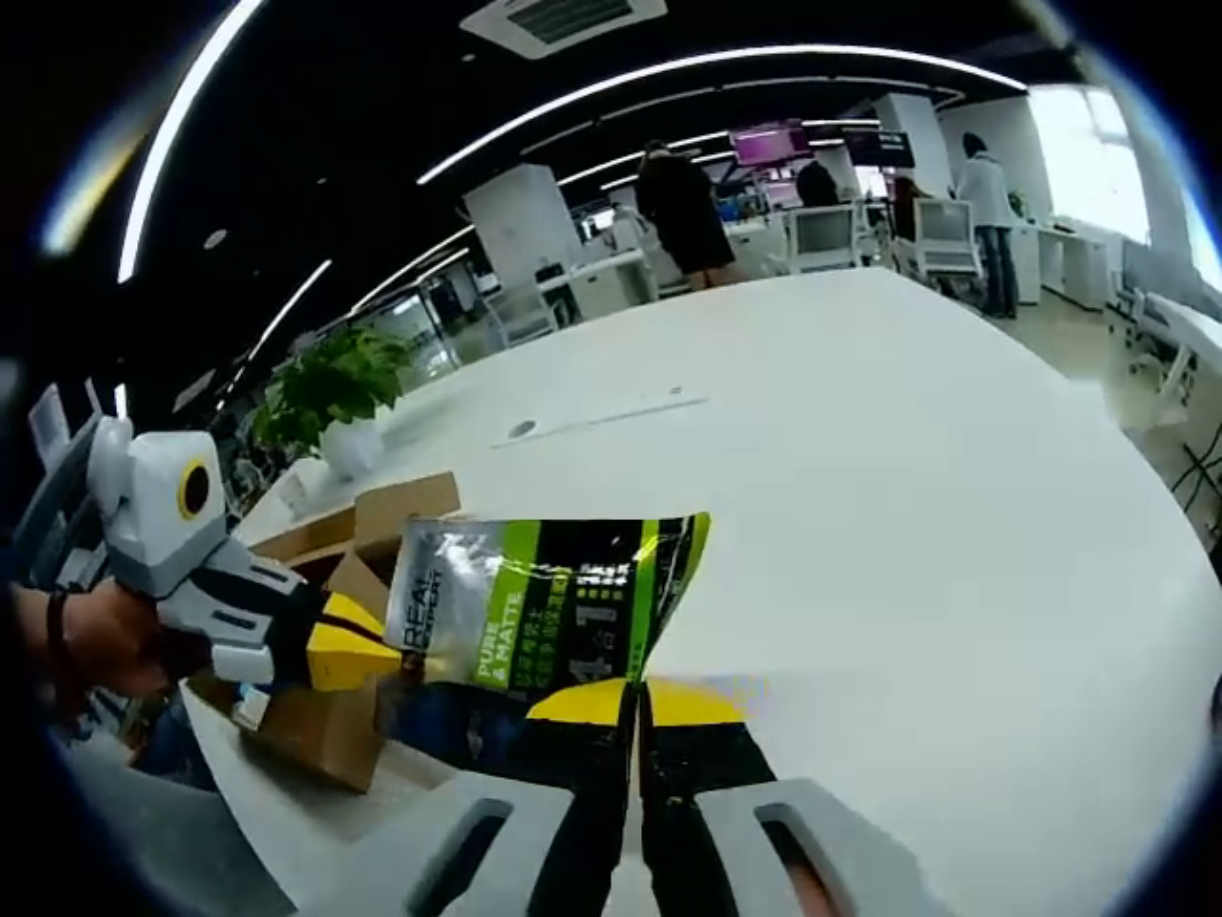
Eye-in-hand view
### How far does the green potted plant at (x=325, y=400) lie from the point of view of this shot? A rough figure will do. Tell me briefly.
Approximately 58 cm.

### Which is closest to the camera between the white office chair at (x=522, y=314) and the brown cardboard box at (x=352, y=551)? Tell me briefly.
Looks like the brown cardboard box.

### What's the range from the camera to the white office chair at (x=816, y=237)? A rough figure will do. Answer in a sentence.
It's 177 cm away.

